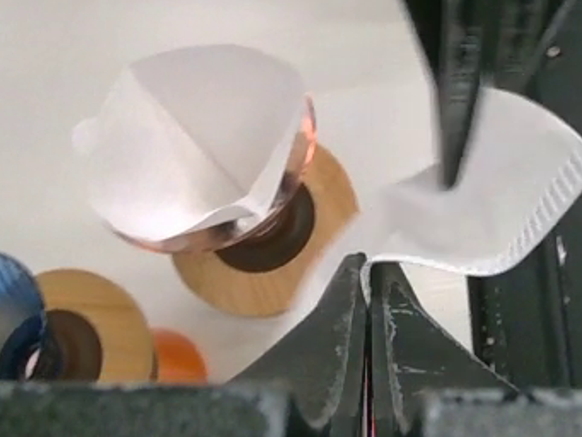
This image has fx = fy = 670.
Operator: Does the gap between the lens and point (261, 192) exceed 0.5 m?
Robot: No.
